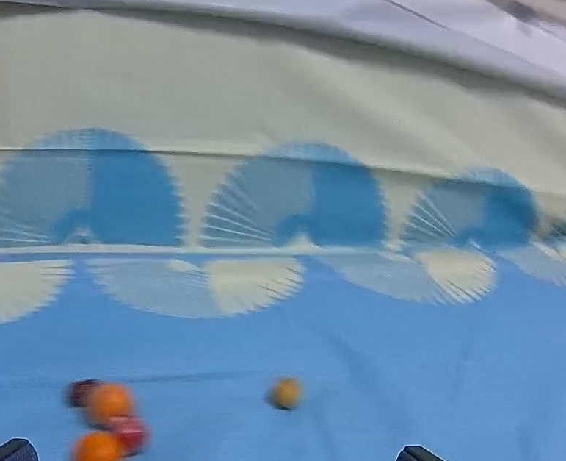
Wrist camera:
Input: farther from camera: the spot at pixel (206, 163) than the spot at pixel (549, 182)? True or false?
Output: False.
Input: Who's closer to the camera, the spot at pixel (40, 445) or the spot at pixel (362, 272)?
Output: The spot at pixel (40, 445).
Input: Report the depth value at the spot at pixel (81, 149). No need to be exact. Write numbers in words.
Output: Sixty-seven centimetres.
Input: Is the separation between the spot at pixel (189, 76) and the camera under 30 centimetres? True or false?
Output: False.
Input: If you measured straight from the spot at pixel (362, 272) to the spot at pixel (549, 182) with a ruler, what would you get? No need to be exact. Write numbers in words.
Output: Forty-one centimetres.
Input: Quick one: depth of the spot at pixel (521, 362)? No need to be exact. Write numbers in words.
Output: Fifty-six centimetres.
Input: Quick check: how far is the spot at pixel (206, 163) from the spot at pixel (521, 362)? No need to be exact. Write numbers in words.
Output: Forty-six centimetres.
